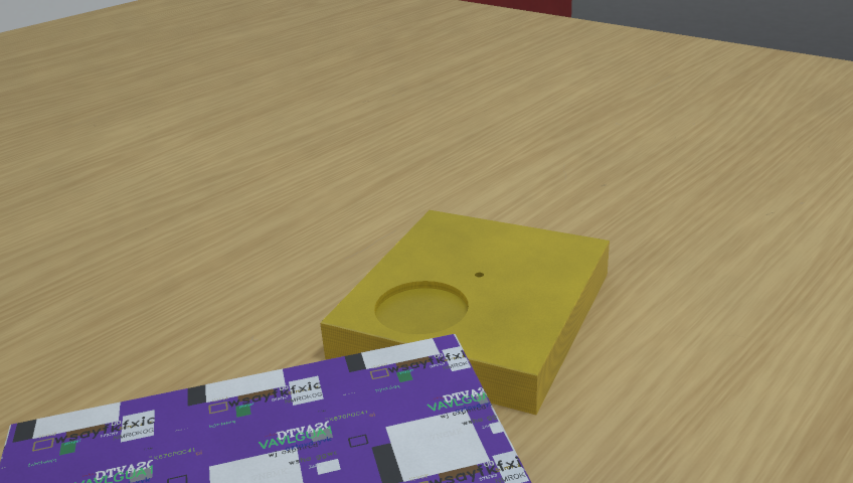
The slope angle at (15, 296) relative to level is 0°.
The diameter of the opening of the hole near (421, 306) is 4.7 centimetres.
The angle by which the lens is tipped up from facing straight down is 60°.
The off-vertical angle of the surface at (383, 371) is 90°.
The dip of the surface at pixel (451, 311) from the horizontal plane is 0°.
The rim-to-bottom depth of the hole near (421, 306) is 0.5 centimetres.
